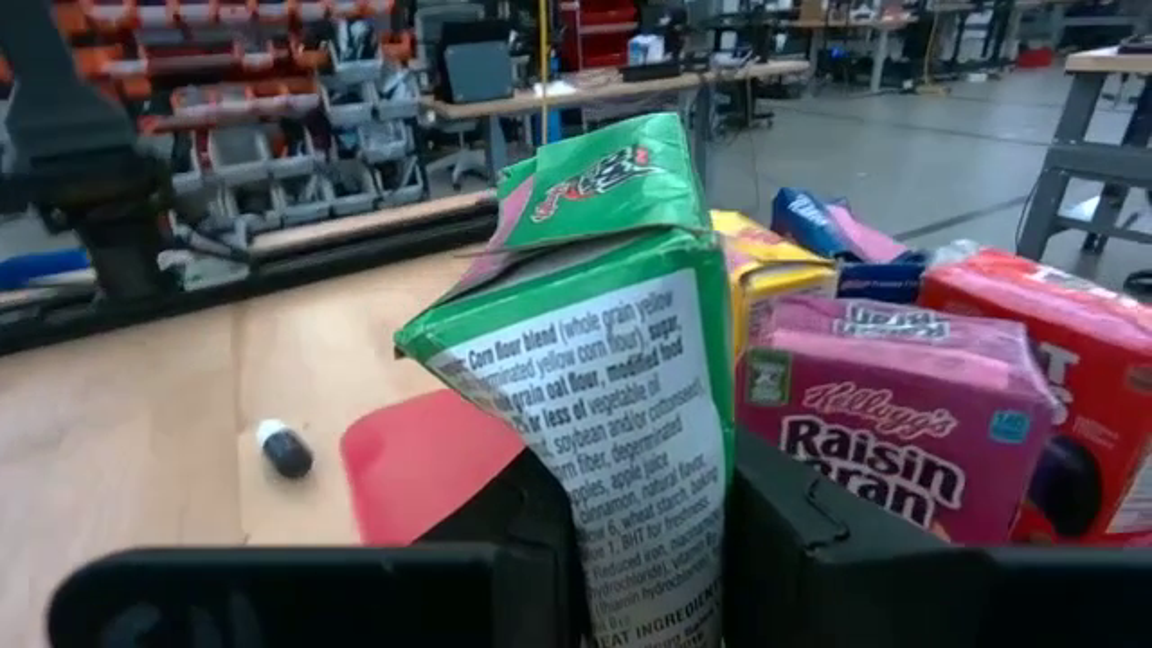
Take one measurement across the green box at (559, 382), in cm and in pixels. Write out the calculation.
Actual size ~ 3.5 cm
Edge pixels: (448, 386), (730, 378)
Size in the image = sqrt((730 - 448)**2 + (386 - 378)**2) = 282 px
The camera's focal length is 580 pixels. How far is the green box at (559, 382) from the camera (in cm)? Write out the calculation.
Depth = focal length * actual size / size in the image = 580 * 3.5 / 282 = 7.2 cm
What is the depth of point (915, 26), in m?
5.685
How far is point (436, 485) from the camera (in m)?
0.257
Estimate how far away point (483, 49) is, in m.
1.988
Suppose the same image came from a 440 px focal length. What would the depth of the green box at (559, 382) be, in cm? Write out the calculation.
Depth = focal length * actual size / size in the image = 440 * 3.5 / 282 = 5.5 cm
